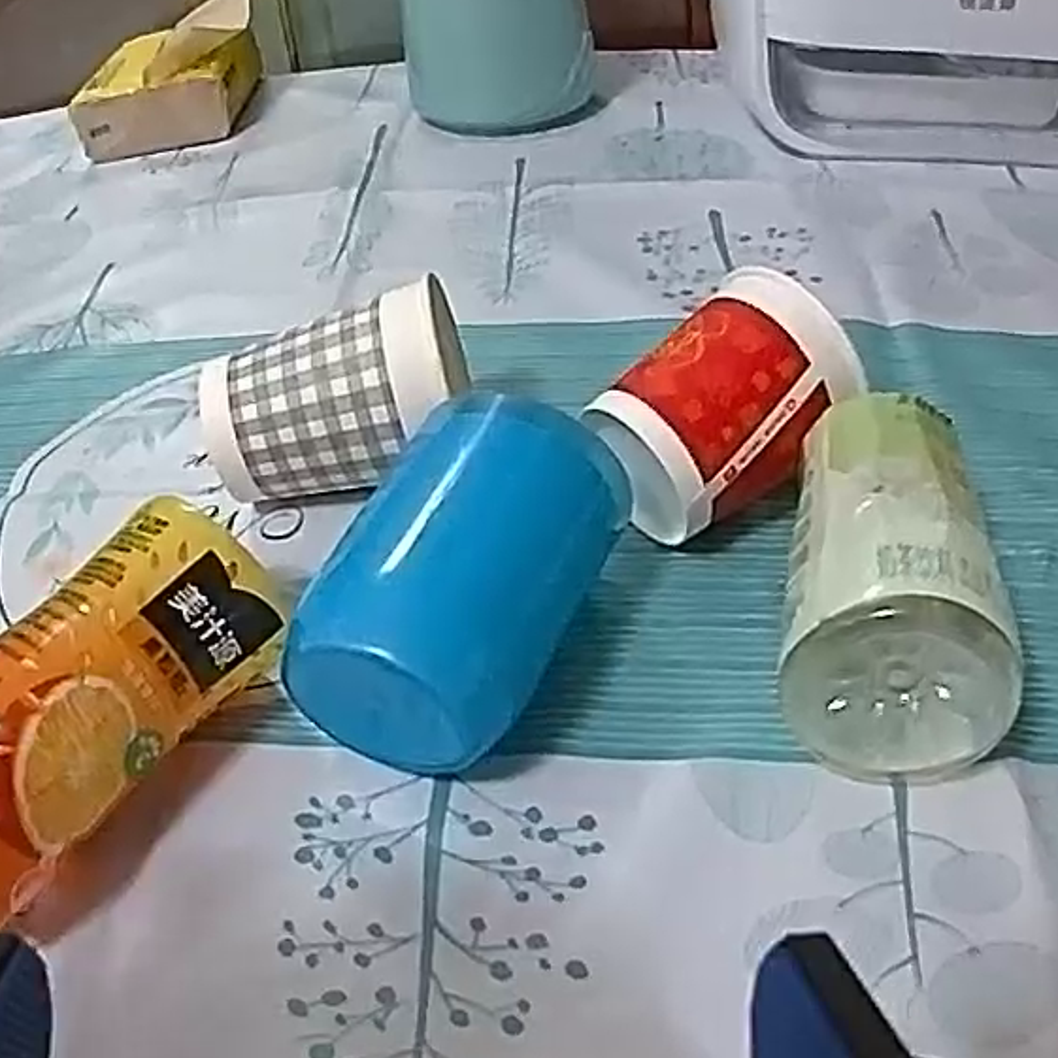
Using the wrist camera's axes, express the position of the red cup at (704, 427) relative to the blue cup at (421, 640) as left/right, up/down and forward/back distances. (Unit: cm) Count left and down and forward as positive.
-8.7, -6.4, +4.7
Is the blue cup at (421, 640) over 9.3 cm wide? Reply YES or NO.
NO
